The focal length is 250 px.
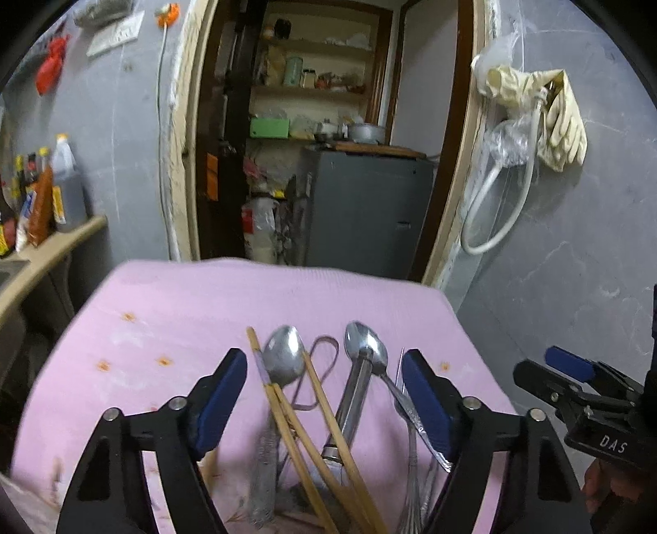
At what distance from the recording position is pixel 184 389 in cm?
16.8

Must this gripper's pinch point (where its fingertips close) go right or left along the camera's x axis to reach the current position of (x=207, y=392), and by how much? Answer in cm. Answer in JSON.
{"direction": "left", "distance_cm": 4.1}

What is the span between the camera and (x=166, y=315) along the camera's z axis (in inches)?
8.81

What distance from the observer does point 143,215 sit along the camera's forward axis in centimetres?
48.4

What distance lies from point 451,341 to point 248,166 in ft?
4.87

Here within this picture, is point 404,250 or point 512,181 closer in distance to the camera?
point 512,181

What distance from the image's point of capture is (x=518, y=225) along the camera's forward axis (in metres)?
0.51

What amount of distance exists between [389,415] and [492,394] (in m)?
0.12

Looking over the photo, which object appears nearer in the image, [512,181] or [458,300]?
[512,181]

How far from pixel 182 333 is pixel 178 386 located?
2.32 inches

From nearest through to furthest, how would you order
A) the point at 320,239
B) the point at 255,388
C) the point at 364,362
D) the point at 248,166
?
the point at 255,388 < the point at 364,362 < the point at 320,239 < the point at 248,166

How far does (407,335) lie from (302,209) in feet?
3.13

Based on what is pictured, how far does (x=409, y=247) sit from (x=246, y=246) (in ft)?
3.08

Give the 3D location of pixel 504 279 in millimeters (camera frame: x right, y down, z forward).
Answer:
(493, -17, 567)

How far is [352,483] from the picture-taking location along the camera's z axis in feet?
0.42

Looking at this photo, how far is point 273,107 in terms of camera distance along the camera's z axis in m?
1.43

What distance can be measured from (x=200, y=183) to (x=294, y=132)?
1228mm

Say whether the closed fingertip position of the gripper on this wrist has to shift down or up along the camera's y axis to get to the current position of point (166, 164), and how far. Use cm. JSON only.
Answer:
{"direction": "up", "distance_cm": 30.8}

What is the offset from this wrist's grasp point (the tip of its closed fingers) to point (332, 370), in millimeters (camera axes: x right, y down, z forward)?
(7, 39, 82)

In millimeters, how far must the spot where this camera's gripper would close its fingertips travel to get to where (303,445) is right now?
78

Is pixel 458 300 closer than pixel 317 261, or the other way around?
pixel 458 300

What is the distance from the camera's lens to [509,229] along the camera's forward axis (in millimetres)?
509

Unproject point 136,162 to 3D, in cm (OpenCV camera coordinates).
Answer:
(-43.3, -28.7, 41.0)

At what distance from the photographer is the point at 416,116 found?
41.07 inches

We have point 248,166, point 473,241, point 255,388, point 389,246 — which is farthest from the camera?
point 248,166

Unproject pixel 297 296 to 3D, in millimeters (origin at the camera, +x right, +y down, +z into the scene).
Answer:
(-31, 11, 284)

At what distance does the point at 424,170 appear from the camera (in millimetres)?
900
